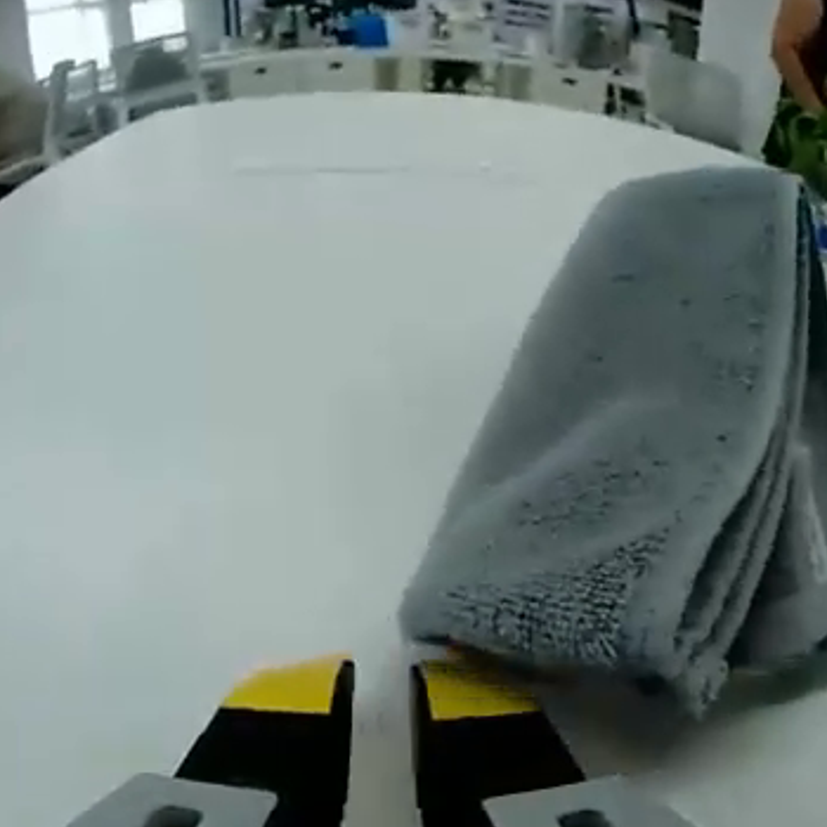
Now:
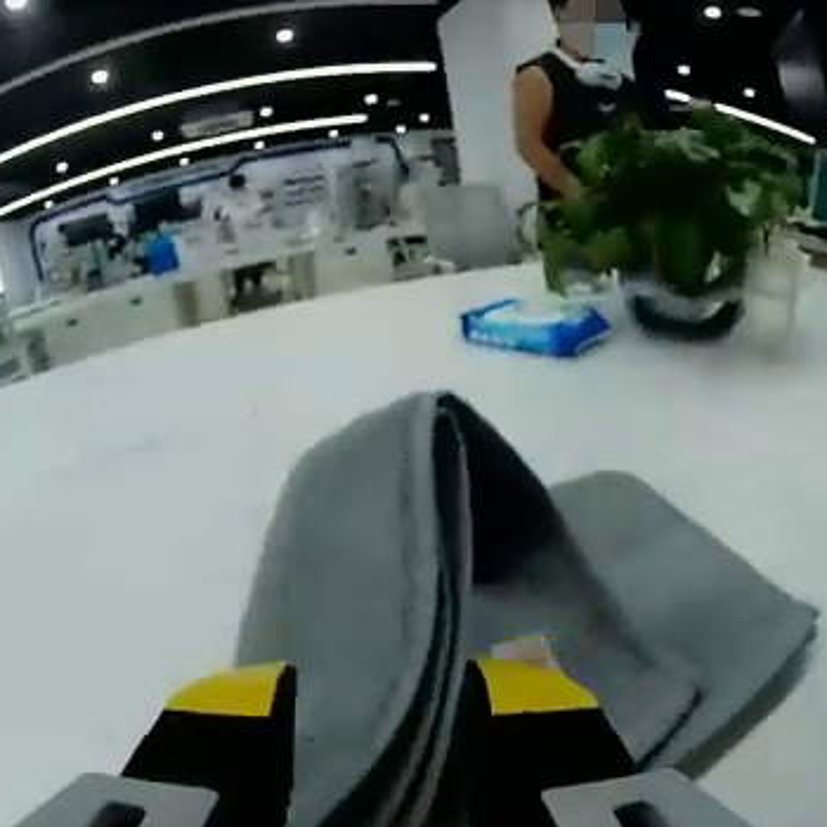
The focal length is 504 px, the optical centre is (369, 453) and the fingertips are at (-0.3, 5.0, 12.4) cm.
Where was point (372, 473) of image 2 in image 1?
[725, 226]
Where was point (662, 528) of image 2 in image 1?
out of view
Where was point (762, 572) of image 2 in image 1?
out of view
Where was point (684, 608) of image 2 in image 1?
out of view
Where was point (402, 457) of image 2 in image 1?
[764, 227]
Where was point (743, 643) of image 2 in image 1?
out of view
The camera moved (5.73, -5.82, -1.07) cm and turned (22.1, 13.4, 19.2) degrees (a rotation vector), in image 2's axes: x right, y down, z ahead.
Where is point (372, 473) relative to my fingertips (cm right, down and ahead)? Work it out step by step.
Same point in image 1: (725, 226)
Lens distortion: too large to triangulate
Depth ≈ 16.8 cm
Right of the camera = (x - centre x) · depth / focal length = (372 - 369) · 16.8 / 504 = 0.1 cm
Down from the camera = (y - centre y) · depth / focal length = (473 - 453) · 16.8 / 504 = 0.7 cm
From the fingertips = (right, down, depth) - fingertips = (0.1, 0.7, 16.8) - (-0.3, 5.0, 12.4) = (0.4, -4.3, 4.4) cm
Is that point where the fingertips would close? no
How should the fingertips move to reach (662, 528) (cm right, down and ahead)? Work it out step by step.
Same point in image 1: out of view, so can't triangulate
Depth ≈ 23.7 cm
Right of the camera ≈ 15.9 cm
Down from the camera ≈ 4.0 cm
From the fingertips = (right, down, depth) - fingertips = (15.9, 4.0, 23.7) - (-0.3, 5.0, 12.4) = (16.2, -1.0, 11.3) cm
Is that point where the fingertips would close? no
